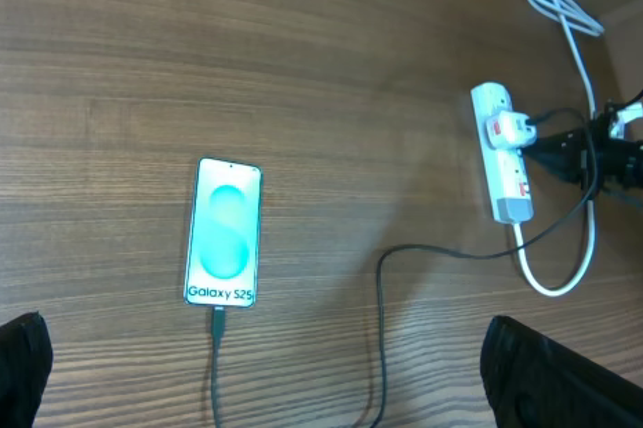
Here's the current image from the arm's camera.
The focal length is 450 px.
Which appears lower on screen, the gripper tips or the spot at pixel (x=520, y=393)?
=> the spot at pixel (x=520, y=393)
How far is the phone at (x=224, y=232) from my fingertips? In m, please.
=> around 0.352 meters
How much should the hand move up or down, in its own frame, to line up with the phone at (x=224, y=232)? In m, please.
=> 0.169 meters down
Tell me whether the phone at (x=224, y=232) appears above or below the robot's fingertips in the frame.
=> above
